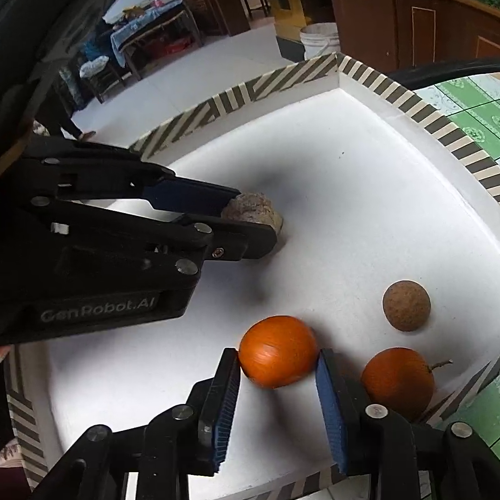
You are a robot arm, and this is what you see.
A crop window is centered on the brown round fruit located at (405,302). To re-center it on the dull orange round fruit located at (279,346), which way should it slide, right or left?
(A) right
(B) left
(B)

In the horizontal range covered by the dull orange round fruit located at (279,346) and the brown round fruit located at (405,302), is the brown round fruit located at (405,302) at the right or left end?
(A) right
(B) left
(A)

